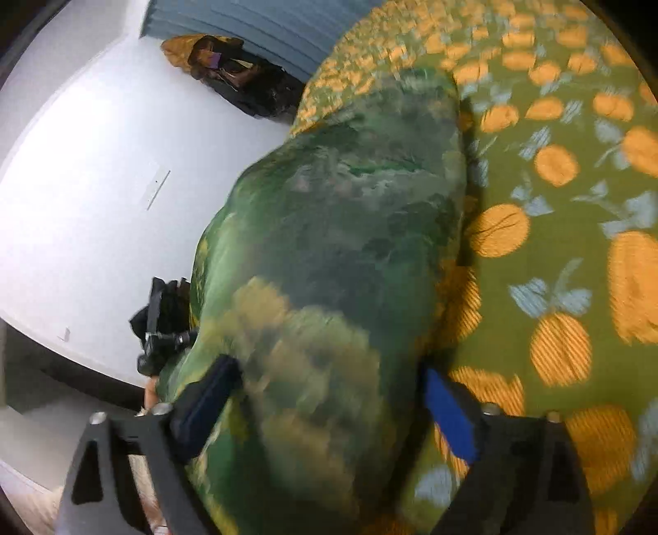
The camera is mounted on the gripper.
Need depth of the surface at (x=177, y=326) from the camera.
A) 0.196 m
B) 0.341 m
B) 0.341 m
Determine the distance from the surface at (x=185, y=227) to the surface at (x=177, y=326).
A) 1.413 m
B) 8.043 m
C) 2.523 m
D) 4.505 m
A) 1.413 m
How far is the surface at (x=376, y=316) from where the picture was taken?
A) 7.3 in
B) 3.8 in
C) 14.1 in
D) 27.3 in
B) 3.8 in
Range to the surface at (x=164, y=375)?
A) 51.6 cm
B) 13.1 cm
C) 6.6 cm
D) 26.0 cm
D) 26.0 cm
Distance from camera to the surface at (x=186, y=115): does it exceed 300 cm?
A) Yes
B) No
B) No
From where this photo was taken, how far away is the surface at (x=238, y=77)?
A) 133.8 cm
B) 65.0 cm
A) 133.8 cm
